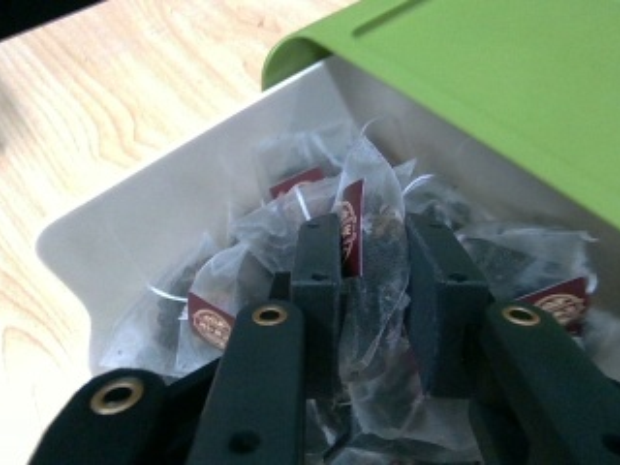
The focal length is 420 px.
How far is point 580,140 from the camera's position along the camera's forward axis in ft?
0.361

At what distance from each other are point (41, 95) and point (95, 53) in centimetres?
6.2

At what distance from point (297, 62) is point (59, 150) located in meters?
0.231

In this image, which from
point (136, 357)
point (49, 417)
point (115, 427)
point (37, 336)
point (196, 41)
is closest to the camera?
point (115, 427)

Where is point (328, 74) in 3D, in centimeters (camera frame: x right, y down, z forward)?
(0.7, -5.8, 15.4)

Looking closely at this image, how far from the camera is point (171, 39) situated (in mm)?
375

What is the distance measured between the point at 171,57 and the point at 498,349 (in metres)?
0.369

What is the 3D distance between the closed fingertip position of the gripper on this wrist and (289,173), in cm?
5.5

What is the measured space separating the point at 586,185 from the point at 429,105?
0.045 meters

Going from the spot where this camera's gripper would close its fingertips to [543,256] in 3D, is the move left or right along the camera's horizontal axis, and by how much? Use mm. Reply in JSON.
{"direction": "right", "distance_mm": 38}

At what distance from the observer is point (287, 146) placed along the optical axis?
6.09 inches

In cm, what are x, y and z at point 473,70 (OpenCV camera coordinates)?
(5.2, -5.1, 13.0)

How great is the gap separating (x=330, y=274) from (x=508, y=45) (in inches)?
4.40

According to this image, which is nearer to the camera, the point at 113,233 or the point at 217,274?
the point at 217,274

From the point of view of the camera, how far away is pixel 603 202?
95mm

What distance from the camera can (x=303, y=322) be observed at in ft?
0.229

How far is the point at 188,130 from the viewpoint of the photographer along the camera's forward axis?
0.306 metres

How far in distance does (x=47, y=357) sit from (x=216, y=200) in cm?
13.7

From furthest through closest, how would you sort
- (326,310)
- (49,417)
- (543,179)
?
(49,417) > (543,179) > (326,310)

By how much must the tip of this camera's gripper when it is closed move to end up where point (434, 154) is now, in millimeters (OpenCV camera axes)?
(31, -35, 39)

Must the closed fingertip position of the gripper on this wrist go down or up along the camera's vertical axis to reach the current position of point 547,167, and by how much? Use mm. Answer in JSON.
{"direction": "up", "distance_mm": 23}

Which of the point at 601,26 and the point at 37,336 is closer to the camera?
the point at 601,26

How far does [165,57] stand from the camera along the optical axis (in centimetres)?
36.0

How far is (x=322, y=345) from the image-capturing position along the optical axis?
0.254ft

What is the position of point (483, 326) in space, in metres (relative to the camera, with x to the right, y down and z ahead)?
(0.029, 0.016, 0.070)

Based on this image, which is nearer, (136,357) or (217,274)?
(217,274)

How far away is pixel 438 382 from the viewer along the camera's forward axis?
7.8 cm
